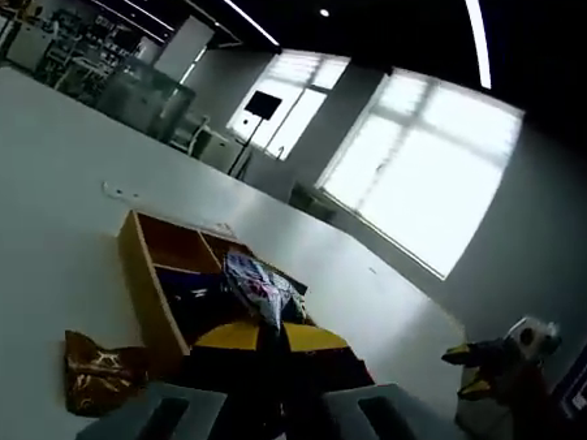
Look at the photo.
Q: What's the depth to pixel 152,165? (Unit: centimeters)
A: I'd say 61.3 cm.
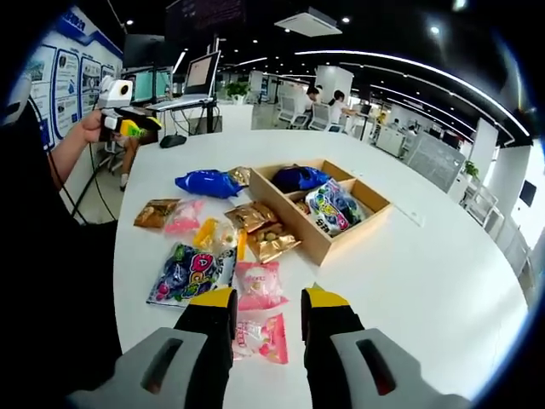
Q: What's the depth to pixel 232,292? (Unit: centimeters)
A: I'd say 9.3 cm.
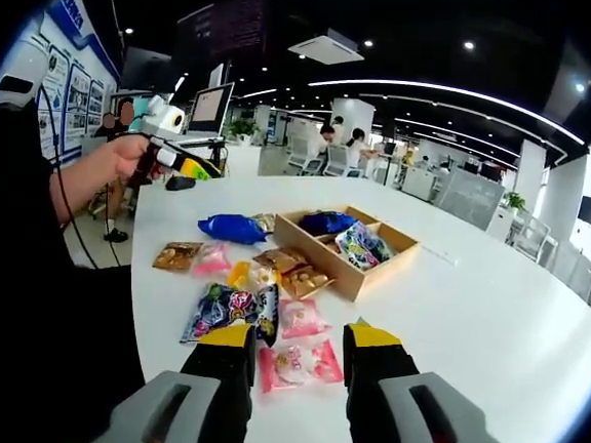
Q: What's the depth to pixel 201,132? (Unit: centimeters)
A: I'd say 85.8 cm.
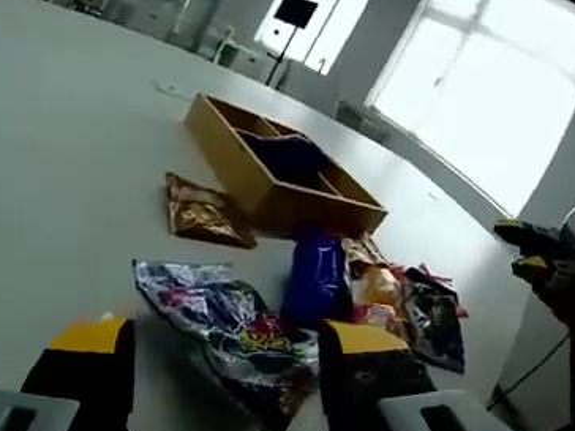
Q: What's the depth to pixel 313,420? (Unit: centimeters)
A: I'd say 15.5 cm.
